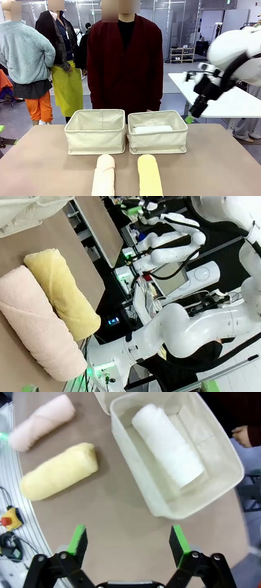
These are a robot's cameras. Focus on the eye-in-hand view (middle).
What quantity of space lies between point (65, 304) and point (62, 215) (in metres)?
0.532

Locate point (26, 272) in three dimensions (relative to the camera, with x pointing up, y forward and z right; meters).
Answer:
(0.036, 0.449, -0.170)

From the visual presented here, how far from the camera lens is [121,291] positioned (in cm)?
208.7

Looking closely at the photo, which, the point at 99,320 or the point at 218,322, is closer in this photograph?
the point at 99,320

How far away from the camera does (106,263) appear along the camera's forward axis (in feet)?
6.645

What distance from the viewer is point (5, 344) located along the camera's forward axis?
42.0 cm

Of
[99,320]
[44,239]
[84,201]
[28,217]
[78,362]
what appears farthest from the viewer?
[84,201]

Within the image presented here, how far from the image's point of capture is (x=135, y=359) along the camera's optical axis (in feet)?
3.338

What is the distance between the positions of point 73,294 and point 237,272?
4.575 meters

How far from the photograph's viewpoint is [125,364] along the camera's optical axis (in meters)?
1.016

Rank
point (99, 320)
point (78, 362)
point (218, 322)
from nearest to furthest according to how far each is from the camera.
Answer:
point (78, 362) → point (99, 320) → point (218, 322)

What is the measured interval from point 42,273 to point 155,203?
1.136 feet

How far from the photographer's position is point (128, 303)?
2.241m

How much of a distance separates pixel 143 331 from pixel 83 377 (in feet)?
0.872

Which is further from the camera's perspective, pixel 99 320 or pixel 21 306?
pixel 99 320

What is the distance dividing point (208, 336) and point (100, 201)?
7.041ft

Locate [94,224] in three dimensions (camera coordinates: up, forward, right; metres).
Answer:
(0.515, 2.082, -0.260)

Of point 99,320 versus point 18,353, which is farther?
point 99,320

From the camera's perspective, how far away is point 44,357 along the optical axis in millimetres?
457

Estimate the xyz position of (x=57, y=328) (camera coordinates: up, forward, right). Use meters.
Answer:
(-0.057, 0.464, -0.121)

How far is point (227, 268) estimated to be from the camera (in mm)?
4711

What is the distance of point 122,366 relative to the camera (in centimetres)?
101.3

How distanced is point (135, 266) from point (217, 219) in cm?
139.7
